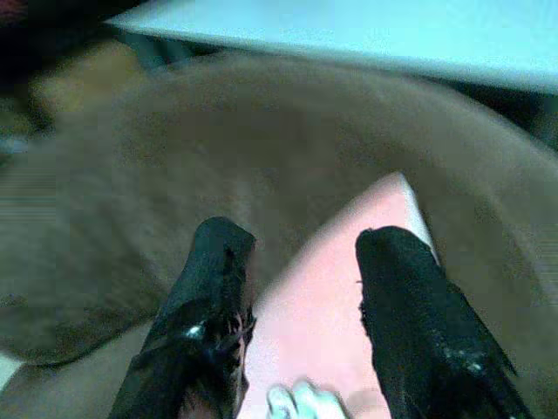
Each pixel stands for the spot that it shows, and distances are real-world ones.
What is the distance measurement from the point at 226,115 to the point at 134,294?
339 millimetres

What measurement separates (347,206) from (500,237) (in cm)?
13.3

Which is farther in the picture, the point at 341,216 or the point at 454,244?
the point at 341,216

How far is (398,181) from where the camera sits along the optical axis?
323 mm

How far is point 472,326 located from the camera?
61 millimetres

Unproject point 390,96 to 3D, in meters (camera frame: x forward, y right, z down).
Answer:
(0.377, 0.119, -0.116)

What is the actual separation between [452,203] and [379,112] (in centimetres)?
12.5

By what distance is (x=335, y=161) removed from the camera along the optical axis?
1.189ft

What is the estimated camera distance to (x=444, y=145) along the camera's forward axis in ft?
1.053

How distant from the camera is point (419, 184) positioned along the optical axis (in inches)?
12.26

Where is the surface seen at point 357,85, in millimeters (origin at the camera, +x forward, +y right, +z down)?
(402, 89, -137)

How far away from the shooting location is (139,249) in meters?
0.540

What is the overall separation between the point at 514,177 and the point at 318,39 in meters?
0.362

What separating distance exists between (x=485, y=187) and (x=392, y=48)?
25.9cm

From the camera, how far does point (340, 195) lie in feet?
1.171

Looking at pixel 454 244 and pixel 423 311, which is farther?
pixel 454 244

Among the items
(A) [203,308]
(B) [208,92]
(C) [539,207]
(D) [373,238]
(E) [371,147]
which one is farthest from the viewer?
(B) [208,92]

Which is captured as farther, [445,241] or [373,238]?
[445,241]

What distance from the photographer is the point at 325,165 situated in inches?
14.51

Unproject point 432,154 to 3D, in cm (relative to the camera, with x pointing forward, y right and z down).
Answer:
(31.9, 13.9, -4.6)

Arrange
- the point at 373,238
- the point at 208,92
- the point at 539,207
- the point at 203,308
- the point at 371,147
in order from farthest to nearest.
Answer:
the point at 208,92, the point at 371,147, the point at 539,207, the point at 373,238, the point at 203,308

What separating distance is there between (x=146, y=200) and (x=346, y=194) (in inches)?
11.76

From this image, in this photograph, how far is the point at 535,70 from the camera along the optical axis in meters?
0.357
